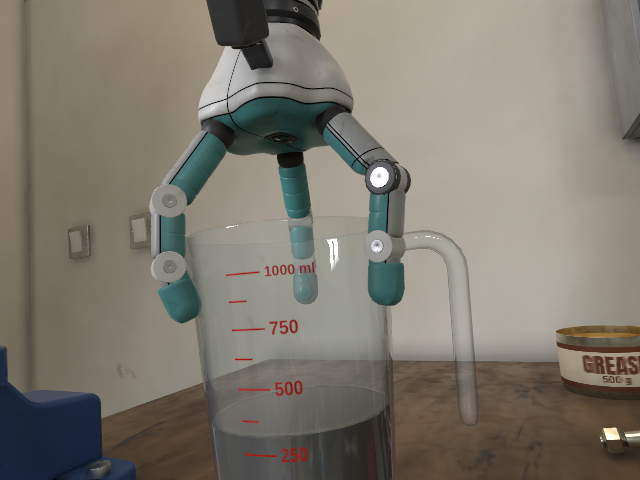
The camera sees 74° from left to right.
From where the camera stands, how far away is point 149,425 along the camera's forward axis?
0.498m

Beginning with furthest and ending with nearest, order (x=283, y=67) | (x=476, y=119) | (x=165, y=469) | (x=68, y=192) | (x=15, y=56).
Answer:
(x=15, y=56) > (x=68, y=192) > (x=476, y=119) > (x=165, y=469) > (x=283, y=67)

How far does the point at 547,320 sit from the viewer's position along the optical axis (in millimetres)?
662

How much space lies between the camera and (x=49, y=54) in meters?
1.300

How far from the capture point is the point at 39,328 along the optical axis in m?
1.255

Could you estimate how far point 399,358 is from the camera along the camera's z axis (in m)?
0.764

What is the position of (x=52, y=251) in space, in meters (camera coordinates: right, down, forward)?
(-0.779, 0.033, 1.245)

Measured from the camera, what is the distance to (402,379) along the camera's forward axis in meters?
0.618

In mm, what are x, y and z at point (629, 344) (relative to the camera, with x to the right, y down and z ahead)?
(327, 110, 452)

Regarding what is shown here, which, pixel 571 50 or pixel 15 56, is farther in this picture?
pixel 15 56

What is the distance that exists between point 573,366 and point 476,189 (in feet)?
1.074

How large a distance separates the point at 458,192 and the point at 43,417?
64.2 centimetres

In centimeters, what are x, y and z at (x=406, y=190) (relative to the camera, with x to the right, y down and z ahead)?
(4.4, -2.5, 21.9)

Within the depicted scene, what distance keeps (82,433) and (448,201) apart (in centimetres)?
61.2

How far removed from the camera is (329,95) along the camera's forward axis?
0.227 meters

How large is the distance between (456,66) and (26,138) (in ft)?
4.247

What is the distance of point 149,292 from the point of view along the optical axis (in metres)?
1.057

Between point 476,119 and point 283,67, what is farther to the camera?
point 476,119

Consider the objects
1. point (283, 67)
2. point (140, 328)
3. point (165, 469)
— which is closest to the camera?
point (283, 67)

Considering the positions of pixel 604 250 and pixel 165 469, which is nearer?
pixel 165 469

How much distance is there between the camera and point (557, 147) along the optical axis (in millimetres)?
667

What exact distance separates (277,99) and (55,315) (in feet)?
4.195

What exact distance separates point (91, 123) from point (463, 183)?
1022 mm
